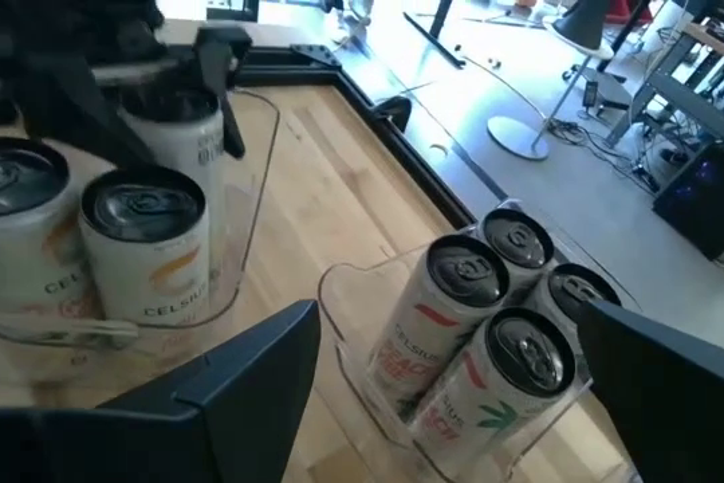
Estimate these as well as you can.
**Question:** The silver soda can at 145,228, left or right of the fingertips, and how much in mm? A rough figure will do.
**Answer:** 140 millimetres left

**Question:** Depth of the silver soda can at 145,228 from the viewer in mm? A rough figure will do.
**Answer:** 208 millimetres

